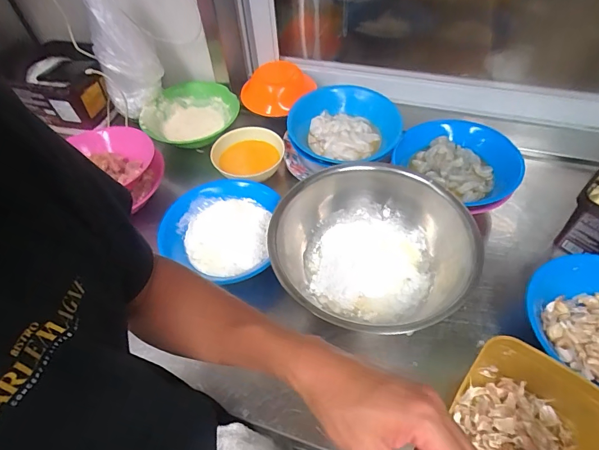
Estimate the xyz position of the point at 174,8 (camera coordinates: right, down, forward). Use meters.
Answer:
(-0.247, -0.427, 0.753)

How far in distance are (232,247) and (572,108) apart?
728mm

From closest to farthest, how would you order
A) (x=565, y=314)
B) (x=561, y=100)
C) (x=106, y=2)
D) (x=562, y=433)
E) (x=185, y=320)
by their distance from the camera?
(x=185, y=320) < (x=562, y=433) < (x=565, y=314) < (x=106, y=2) < (x=561, y=100)

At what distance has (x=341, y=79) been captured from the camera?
2.797 ft

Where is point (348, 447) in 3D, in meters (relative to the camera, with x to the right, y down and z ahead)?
(0.035, 0.158, 0.271)

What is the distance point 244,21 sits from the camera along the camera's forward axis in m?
0.786

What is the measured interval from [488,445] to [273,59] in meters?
0.790

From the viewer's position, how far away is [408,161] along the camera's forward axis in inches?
28.34

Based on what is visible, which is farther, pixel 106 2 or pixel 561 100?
pixel 561 100

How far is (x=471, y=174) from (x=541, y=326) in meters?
0.276

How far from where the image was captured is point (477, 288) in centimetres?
60.8

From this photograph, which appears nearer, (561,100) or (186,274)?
(186,274)

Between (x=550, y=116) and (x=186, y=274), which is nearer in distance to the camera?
(x=186, y=274)

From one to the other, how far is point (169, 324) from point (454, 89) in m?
0.726

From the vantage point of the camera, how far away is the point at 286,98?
861mm

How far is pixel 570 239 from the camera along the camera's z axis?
2.023ft

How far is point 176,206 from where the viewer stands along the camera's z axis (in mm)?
649

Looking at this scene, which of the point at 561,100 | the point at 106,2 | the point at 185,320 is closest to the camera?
the point at 185,320

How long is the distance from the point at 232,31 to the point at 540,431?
0.850m

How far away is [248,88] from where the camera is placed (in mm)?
835

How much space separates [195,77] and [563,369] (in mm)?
839

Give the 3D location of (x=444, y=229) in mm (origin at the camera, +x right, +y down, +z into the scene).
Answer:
(226, 7, 595)

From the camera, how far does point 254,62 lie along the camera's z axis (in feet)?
2.809
